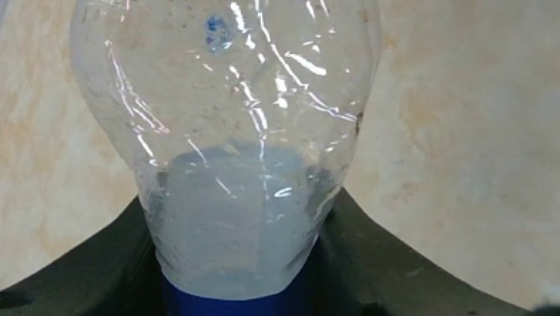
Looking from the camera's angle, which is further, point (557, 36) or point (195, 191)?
point (557, 36)

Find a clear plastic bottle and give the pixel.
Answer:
[228, 46]

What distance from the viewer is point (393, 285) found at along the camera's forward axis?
0.275 ft

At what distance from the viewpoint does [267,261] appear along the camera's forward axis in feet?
0.31

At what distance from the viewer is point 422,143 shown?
0.33m

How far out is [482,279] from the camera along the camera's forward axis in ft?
0.99

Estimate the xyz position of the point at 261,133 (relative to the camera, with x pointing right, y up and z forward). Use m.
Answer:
(-0.003, 0.004, 0.089)

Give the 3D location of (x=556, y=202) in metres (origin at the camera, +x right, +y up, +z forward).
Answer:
(0.125, -0.020, 0.289)

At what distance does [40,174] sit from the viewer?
558 mm

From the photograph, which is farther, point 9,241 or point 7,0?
point 7,0

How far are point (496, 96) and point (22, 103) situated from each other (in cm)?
47.1

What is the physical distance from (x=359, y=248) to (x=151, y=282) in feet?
0.11

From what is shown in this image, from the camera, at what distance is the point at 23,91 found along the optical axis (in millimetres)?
606

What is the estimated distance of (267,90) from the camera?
0.293 feet

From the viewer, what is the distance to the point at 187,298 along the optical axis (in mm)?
98

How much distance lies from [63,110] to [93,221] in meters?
0.12

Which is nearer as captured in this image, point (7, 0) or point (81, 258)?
point (81, 258)
